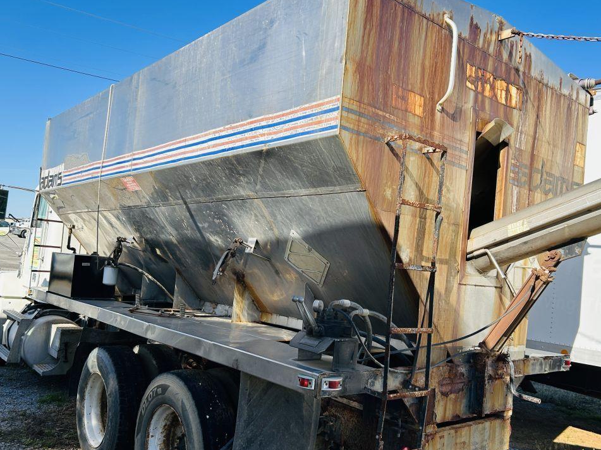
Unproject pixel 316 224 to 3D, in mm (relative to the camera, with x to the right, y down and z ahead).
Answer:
(103, -4, 3622)

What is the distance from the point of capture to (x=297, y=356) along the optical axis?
3194mm

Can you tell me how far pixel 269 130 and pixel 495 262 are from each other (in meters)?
1.71

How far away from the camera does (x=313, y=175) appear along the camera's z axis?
11.0ft

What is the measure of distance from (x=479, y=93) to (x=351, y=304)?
177cm

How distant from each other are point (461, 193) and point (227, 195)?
66.4 inches

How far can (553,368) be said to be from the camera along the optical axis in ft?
14.6

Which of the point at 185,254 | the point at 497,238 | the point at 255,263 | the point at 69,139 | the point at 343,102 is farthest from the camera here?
the point at 69,139

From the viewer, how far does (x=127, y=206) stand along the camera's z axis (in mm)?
5685

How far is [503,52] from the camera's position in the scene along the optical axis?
13.0 feet

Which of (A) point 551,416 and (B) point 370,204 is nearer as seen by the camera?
(B) point 370,204

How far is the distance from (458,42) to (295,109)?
1188mm

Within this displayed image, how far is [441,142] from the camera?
354 centimetres

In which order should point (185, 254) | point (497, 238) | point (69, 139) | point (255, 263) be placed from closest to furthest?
point (497, 238), point (255, 263), point (185, 254), point (69, 139)

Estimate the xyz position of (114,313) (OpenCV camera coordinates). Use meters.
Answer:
(-1.60, 0.77, 4.87)

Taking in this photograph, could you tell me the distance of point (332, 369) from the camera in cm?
293

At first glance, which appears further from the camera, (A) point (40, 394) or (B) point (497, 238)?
(A) point (40, 394)

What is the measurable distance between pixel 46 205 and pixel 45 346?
89.6 inches

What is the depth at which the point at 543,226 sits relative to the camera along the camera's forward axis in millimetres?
3379

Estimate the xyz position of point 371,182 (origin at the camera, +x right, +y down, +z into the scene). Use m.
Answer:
(0.40, -0.24, 3.14)

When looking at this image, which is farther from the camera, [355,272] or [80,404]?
[80,404]

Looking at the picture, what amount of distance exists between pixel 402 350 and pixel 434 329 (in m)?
0.33

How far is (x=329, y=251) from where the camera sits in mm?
3699
